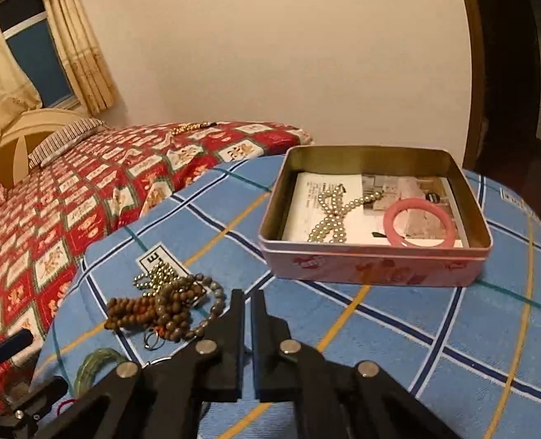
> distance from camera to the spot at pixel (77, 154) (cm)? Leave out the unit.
102.2
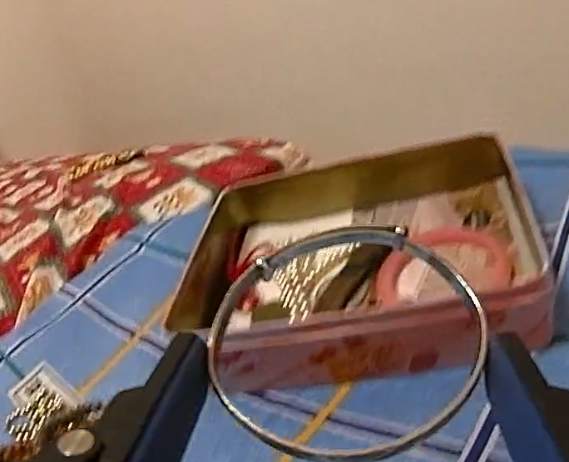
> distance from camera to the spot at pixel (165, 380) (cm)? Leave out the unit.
9.8
